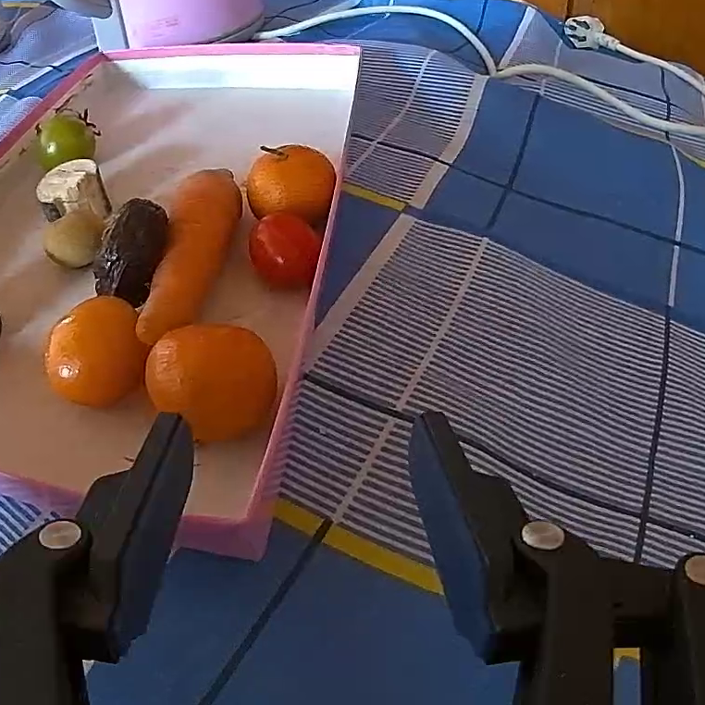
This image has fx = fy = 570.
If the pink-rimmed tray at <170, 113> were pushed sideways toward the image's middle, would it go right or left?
right
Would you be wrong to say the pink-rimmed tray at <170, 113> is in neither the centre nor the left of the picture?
yes
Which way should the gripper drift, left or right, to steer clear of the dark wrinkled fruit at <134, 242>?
right
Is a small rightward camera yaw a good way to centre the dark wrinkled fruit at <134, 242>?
no
